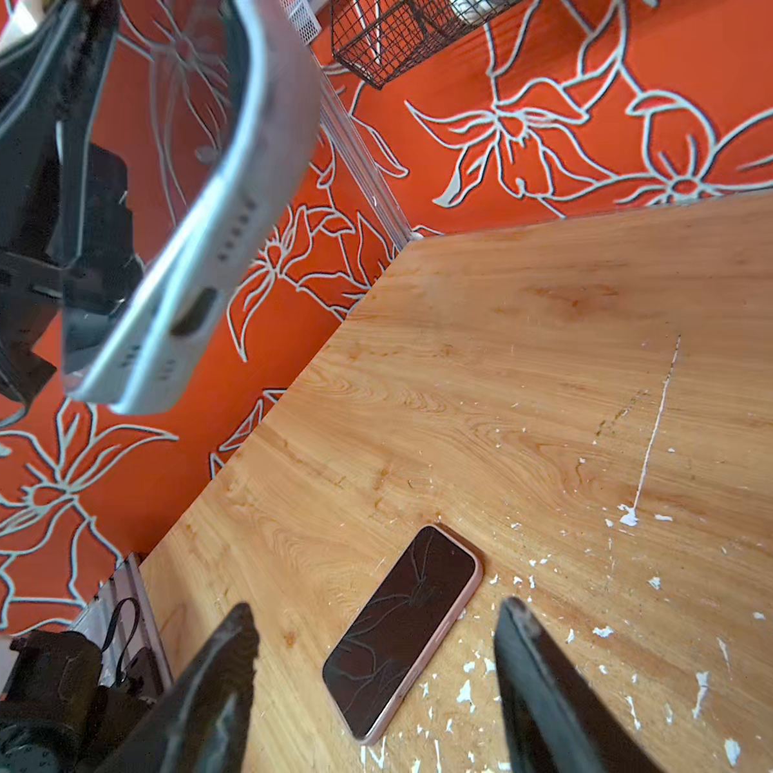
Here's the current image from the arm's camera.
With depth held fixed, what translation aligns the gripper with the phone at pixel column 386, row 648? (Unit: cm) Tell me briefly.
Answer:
The move is 0.9cm to the right and 24.7cm down.
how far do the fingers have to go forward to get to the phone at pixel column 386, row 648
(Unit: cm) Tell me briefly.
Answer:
That'd be 15.2cm.
